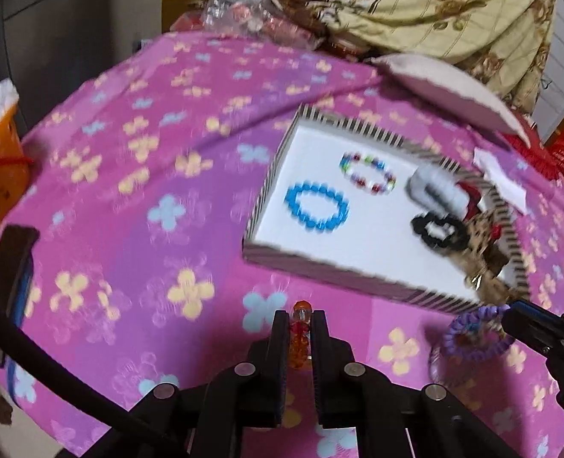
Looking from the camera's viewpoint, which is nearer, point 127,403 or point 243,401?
point 243,401

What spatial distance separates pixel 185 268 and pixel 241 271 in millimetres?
49

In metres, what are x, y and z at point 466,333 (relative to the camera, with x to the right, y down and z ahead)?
(0.186, 0.103, 0.202)

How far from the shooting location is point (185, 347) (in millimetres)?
176

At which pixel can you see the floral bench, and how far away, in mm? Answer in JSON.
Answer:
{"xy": [139, 229], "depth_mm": 228}

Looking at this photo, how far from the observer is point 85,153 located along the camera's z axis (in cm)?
28.3

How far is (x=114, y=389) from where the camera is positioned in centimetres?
14.5

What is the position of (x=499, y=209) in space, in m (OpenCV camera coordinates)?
(0.327, -0.038, 0.298)

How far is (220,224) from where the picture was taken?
24.4 centimetres

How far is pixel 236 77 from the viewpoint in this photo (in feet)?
1.452

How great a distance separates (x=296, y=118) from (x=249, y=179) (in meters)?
0.114

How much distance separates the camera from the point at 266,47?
23.29 inches

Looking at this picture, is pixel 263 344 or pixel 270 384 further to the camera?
pixel 263 344

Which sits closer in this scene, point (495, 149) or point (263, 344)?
point (263, 344)

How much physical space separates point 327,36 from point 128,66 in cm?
62.3

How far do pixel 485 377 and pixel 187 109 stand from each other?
0.524 metres

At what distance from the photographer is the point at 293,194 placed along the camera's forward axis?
0.269 m

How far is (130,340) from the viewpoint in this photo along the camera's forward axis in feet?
0.560
